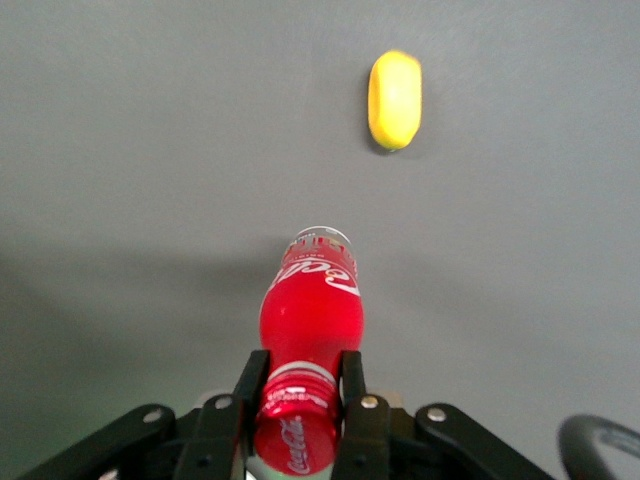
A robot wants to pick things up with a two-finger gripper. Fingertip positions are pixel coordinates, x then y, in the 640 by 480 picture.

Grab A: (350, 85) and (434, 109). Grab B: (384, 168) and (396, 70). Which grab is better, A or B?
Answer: A

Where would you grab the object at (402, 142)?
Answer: [[356, 104], [426, 102]]

